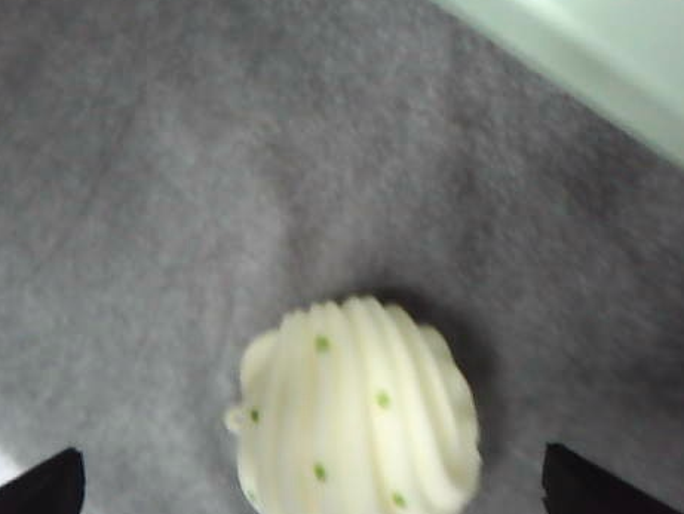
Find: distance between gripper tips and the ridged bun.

1.5 cm

